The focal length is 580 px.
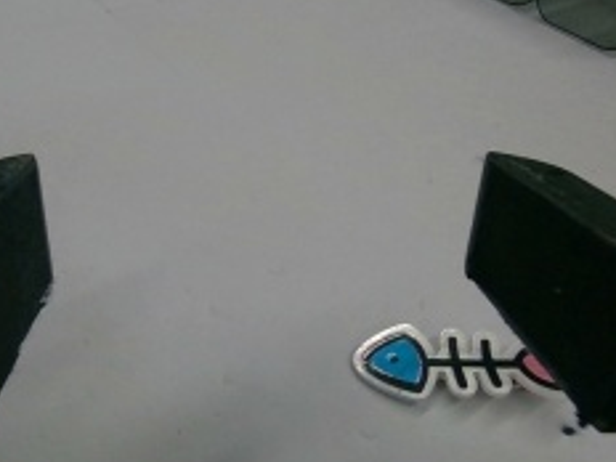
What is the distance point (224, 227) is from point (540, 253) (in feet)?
0.361

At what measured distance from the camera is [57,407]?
131mm

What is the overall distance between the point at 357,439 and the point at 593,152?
0.178 meters

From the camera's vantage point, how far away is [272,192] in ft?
0.661

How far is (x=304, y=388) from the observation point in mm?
150

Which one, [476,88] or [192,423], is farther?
[476,88]

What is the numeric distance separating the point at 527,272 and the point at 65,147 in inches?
6.38

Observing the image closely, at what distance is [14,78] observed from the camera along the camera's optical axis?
0.727 ft

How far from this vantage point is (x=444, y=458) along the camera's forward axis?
0.475 feet

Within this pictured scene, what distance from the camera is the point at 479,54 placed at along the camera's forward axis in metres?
0.308

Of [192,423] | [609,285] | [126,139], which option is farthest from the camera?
[126,139]

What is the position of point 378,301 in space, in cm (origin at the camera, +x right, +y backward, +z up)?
(2.0, -17.6, -2.1)

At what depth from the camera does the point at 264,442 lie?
13.7cm

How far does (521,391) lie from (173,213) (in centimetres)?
11.4

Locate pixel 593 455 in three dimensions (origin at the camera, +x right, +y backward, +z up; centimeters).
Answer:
(7.0, -15.4, -5.6)

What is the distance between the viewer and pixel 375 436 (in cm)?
14.5

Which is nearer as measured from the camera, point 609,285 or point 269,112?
point 609,285

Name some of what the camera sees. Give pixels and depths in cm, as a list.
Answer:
- fish-bone sticker (460, 367): 16.3 cm
